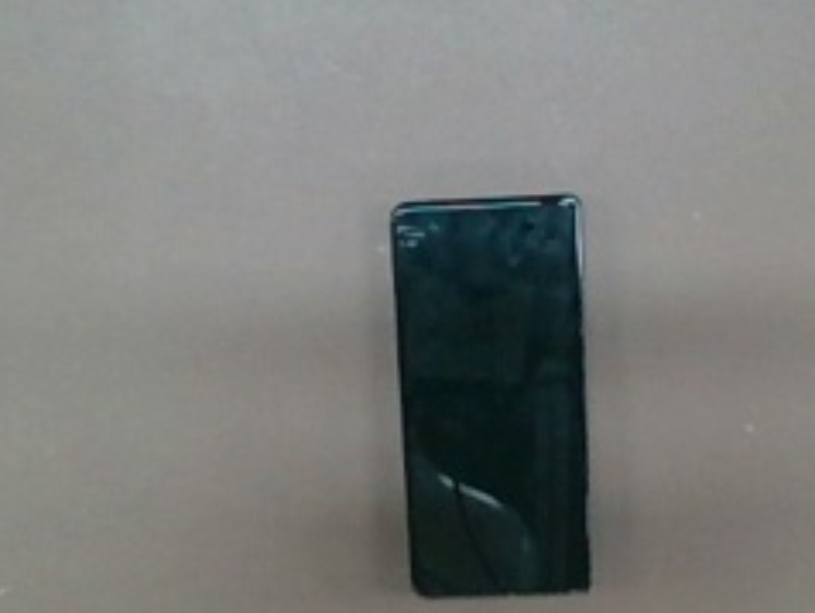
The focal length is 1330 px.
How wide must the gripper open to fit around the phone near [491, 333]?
71 mm.

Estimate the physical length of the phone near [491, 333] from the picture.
158 mm.

